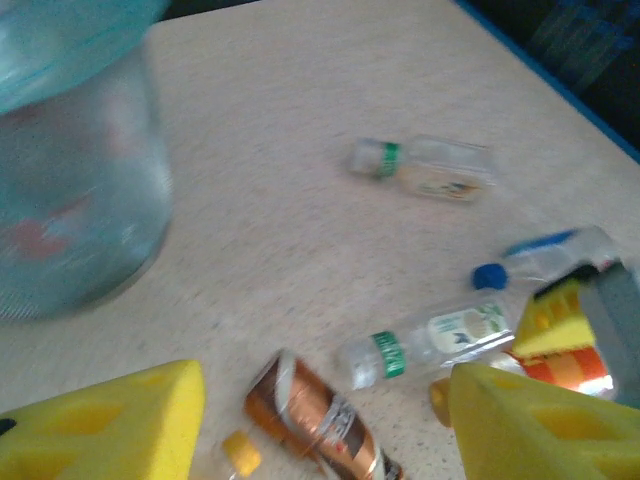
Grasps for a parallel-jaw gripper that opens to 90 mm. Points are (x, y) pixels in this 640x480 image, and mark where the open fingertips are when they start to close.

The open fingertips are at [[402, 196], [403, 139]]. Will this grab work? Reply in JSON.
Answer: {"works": true}

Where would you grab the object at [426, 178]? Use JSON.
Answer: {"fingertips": [[402, 141], [406, 196]]}

